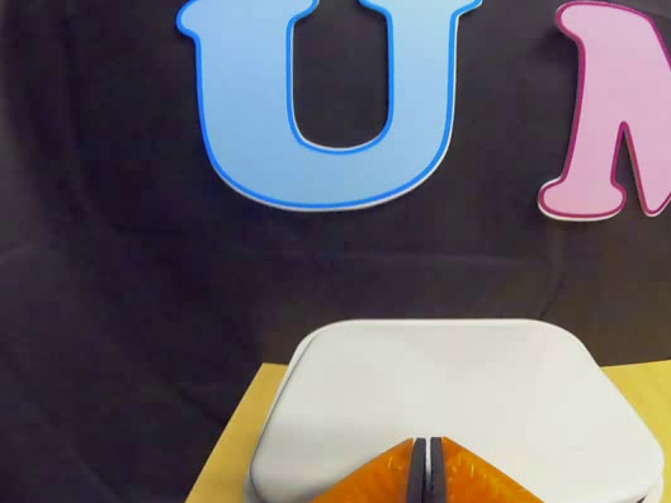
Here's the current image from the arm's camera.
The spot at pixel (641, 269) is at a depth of 17.6 inches.
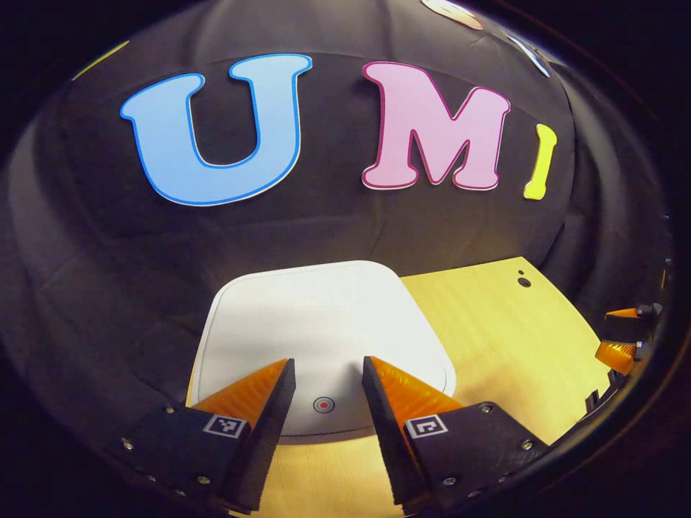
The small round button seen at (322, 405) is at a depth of 5.3 inches.
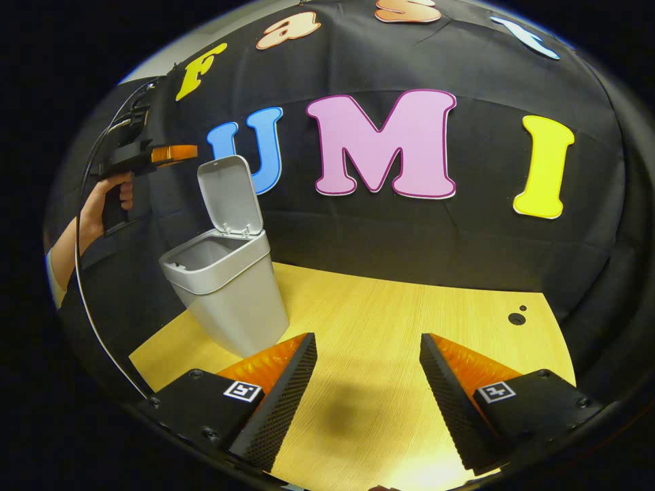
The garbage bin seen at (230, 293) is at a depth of 14.5 inches.
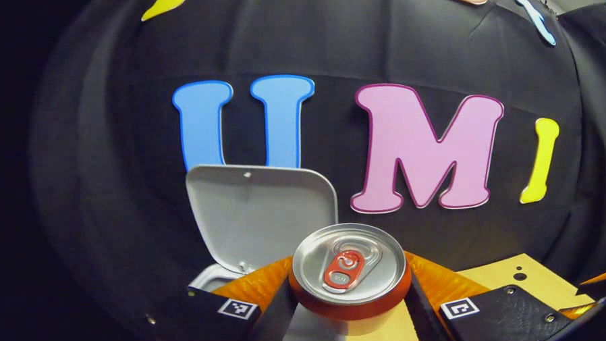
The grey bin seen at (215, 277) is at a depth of 11.2 inches.
